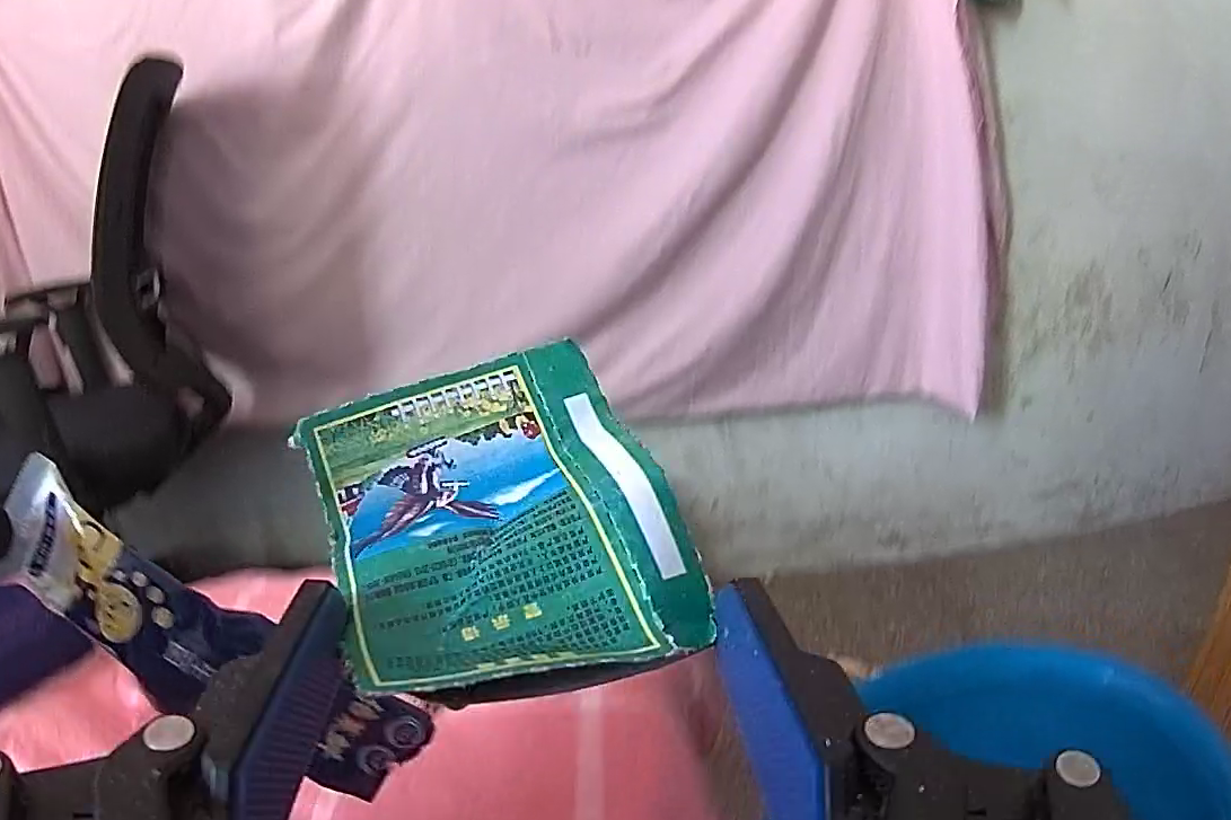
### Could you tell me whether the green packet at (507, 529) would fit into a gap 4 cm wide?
nope

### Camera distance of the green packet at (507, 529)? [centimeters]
12.4

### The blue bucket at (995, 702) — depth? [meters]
0.311

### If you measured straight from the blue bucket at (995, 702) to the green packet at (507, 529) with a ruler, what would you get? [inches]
14.4

